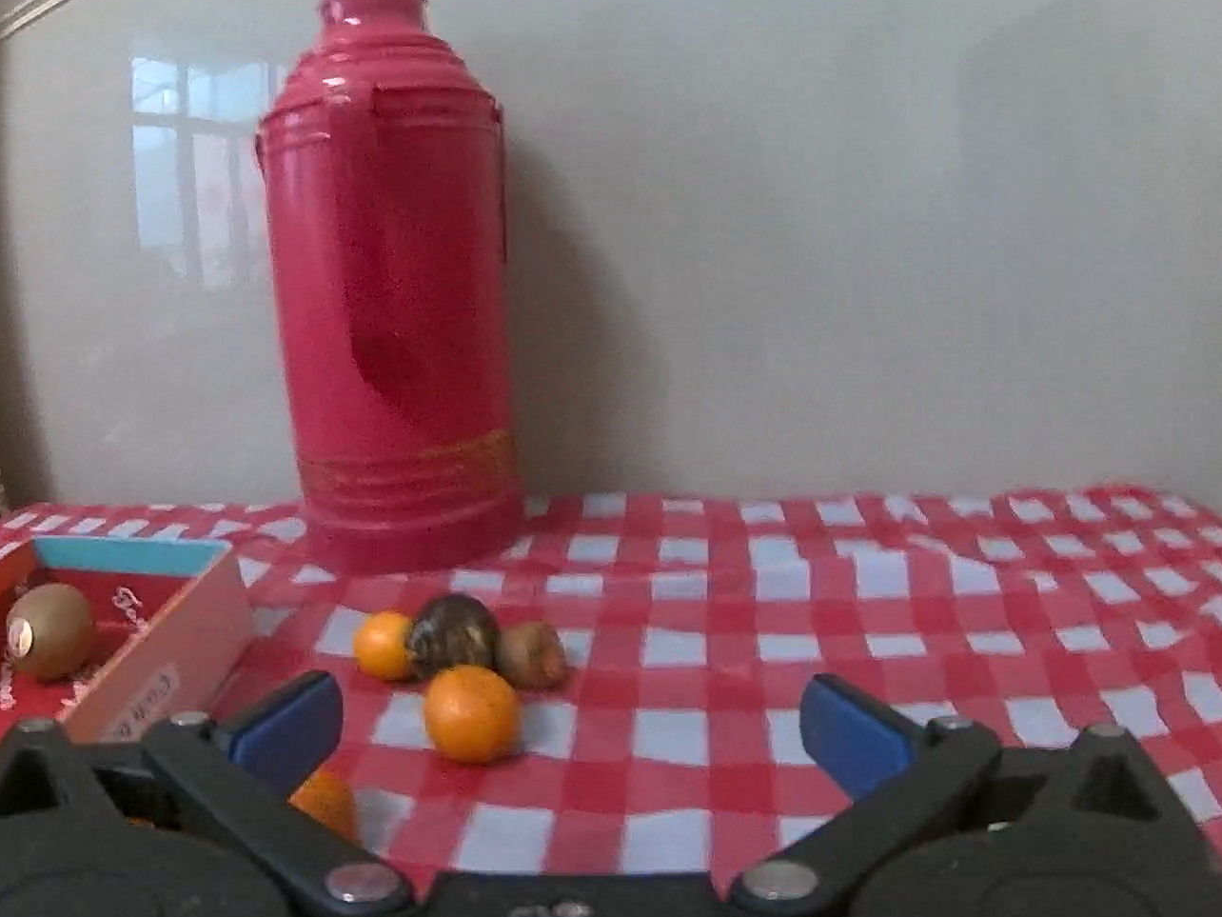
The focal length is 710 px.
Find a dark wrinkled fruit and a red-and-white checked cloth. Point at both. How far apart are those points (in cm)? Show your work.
Dark wrinkled fruit: pixel (452, 631), depth ≈ 30.5 cm
Red-and-white checked cloth: pixel (1034, 614), depth ≈ 33.0 cm
Offset across the image ≈ 30.7 cm
Depth offset = 33.0 − 30.5 = 2.5 cm
Total distance = √(offset across the image² + depth offset²) = √(30.7² + 2.5²) = 30.8 cm
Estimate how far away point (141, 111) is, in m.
0.476
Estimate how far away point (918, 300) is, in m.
0.464
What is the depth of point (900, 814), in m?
0.065
